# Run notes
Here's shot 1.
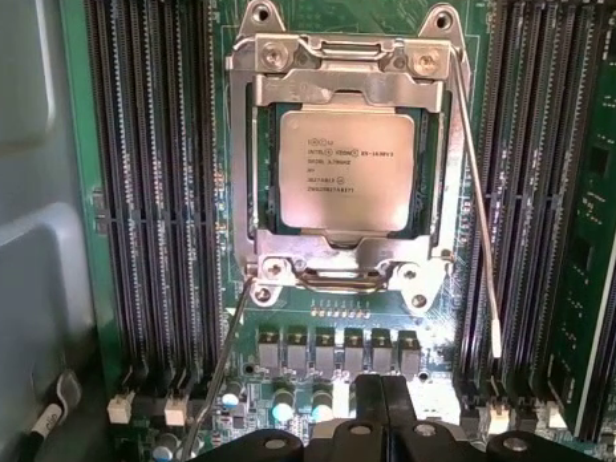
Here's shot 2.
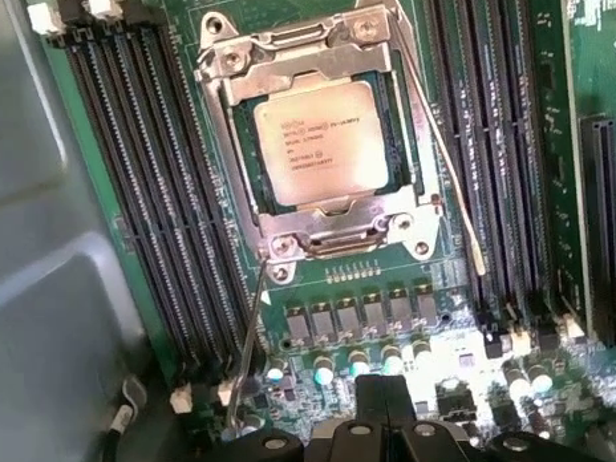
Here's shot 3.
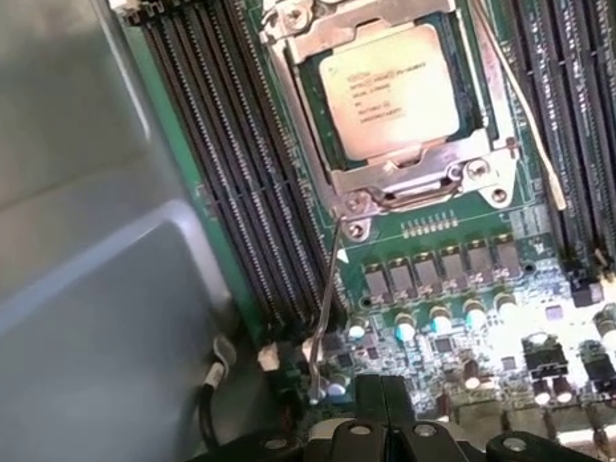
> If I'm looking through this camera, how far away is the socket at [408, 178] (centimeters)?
18.9 cm.
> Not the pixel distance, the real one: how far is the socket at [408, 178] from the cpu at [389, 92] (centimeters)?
3.2 cm.
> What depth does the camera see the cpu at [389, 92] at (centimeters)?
18.0 cm.
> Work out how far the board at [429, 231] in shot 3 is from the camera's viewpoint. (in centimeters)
20.2 cm.
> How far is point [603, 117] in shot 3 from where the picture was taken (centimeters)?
17.0 cm.
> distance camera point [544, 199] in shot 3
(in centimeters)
18.8 cm.
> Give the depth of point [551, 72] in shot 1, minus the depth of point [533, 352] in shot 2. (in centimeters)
-5.1 cm.
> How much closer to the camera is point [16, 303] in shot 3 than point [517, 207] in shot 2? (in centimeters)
5.4 cm.
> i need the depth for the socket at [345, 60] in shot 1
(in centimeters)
15.9 cm.
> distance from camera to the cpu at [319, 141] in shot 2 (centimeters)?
18.4 cm.
